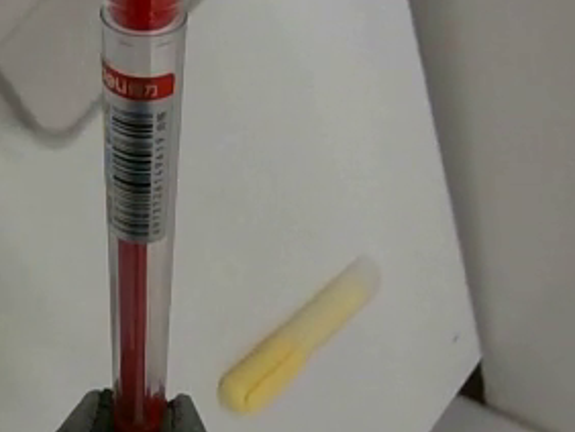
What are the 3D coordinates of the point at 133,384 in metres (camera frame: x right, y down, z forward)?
(-0.024, 0.026, 0.122)

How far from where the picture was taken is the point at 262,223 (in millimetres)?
387

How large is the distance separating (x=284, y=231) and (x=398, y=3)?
124 millimetres

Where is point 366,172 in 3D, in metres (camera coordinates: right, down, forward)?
(0.040, -0.022, 0.441)

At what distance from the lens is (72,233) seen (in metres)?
0.300

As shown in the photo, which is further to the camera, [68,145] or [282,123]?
[282,123]

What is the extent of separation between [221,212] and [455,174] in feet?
0.694

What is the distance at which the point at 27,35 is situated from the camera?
10.28 inches

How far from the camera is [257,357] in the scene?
0.409 m

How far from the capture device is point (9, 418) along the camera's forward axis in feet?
0.985

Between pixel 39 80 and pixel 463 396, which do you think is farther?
pixel 463 396

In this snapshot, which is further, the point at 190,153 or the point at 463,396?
the point at 463,396

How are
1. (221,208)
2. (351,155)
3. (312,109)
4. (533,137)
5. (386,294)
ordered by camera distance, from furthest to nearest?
(386,294), (533,137), (351,155), (312,109), (221,208)

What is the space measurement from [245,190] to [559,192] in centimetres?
20.3

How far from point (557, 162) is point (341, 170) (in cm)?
12.4

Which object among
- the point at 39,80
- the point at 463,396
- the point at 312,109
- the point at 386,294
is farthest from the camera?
the point at 463,396

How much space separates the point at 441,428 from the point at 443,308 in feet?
0.546

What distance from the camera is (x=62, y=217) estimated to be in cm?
29.4

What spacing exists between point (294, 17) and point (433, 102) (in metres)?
0.154

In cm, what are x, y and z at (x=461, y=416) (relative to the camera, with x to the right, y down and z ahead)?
(14.5, 17.0, 68.7)

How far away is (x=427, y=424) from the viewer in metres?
0.614

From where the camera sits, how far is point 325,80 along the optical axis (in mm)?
390

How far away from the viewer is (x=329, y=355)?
474 mm
